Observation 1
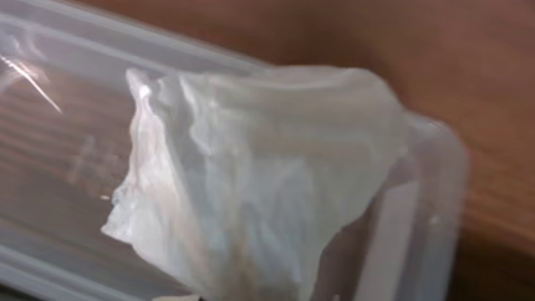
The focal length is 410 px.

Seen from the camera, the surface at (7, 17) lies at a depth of 23.9 cm.
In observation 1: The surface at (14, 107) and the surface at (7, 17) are 7.7 cm apart.
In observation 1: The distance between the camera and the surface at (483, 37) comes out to 32.4 cm.
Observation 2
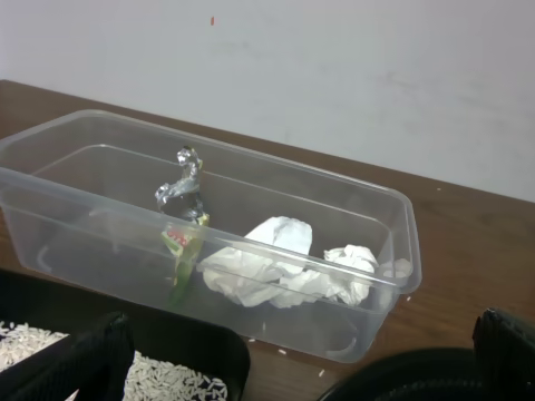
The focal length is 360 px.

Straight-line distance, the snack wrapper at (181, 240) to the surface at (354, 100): 42.1 cm.
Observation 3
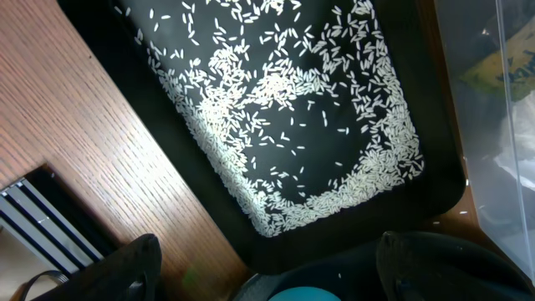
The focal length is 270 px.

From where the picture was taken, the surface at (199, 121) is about 22.0 cm away.
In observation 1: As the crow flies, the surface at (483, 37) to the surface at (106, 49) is 28.4 cm.
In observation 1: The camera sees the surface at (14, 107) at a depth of 29.0 cm.
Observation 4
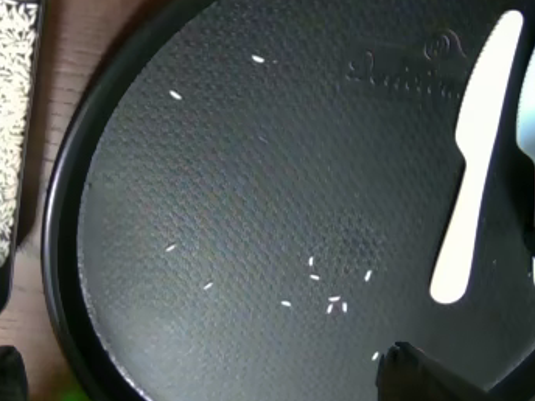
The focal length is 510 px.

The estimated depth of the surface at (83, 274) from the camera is 27.2 cm.
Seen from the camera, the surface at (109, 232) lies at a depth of 26.7 cm.
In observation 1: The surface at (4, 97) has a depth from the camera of 29.2 cm.
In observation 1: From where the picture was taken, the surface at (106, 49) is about 24.0 cm away.
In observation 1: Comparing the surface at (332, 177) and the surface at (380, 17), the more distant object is the surface at (380, 17).
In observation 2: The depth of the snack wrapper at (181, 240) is 24.1 cm.
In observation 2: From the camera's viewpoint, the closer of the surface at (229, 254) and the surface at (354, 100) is the surface at (229, 254).
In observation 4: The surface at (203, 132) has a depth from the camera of 26.1 cm.
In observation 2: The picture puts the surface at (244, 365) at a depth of 23.7 cm.
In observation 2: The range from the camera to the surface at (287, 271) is 23.2 cm.
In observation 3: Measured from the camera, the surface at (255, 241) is 25.9 cm away.
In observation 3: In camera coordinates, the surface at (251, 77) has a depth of 20.7 cm.
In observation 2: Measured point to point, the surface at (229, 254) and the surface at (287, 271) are 3.8 cm apart.
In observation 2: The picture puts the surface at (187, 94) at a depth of 61.9 cm.
